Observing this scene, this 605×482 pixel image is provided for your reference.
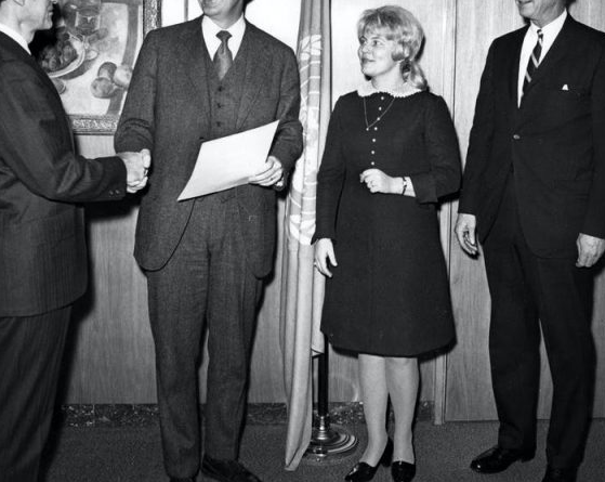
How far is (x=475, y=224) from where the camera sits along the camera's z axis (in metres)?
3.45

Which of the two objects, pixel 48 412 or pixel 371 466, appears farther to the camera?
pixel 371 466

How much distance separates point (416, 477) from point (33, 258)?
1.78 m

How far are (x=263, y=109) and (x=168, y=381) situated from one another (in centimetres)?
101

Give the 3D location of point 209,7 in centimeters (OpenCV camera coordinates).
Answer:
(-32, -82, 305)

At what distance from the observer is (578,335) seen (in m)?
3.22

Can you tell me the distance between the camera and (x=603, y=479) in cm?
344

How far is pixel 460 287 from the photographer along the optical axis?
4032 millimetres

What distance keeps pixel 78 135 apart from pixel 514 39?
187cm

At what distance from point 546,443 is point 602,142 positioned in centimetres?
133

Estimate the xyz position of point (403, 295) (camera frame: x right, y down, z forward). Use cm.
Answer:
(36, 19, 316)

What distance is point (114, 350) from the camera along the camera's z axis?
3.97 m

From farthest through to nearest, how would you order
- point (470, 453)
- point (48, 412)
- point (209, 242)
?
point (470, 453) → point (209, 242) → point (48, 412)

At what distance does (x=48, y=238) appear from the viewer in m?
2.45

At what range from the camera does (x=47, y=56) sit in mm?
3763

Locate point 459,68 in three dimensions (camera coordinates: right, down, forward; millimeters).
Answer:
(702, -770, 3924)

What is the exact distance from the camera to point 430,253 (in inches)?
126

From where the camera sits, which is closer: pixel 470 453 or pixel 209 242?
pixel 209 242

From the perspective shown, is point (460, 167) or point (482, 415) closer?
point (460, 167)

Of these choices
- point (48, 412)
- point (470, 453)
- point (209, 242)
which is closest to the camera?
point (48, 412)

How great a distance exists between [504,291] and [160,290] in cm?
133

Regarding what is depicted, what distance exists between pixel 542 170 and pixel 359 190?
2.18ft

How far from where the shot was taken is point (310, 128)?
326 centimetres
